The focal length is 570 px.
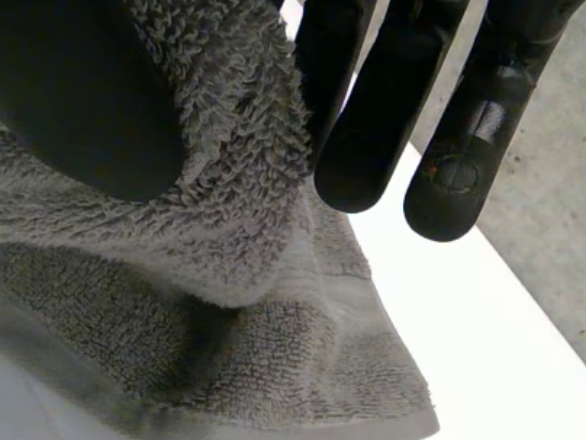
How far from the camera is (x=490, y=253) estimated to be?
62.4cm

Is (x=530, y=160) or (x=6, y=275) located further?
(x=530, y=160)

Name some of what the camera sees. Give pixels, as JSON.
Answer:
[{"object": "grey towel", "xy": [244, 317]}]

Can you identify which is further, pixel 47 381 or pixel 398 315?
pixel 398 315

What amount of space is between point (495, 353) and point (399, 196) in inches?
6.19

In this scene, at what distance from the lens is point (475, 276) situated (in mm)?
540

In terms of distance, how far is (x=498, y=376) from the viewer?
44.1 cm

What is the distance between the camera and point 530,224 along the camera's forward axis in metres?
0.621

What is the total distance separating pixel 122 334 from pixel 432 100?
1.686 ft

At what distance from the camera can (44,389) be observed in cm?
19.0

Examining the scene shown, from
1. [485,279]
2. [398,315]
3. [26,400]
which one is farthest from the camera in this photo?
[485,279]

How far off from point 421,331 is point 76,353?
0.841ft

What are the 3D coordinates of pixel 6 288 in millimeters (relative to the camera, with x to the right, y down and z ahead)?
(-104, 25, 202)

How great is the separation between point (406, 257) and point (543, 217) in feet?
0.774

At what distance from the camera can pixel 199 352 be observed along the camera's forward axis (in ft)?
0.749

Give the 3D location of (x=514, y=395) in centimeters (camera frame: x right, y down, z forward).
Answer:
(16.9, 13.4, 44.2)

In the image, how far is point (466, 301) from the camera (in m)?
0.488

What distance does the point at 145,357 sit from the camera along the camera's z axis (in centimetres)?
21.8
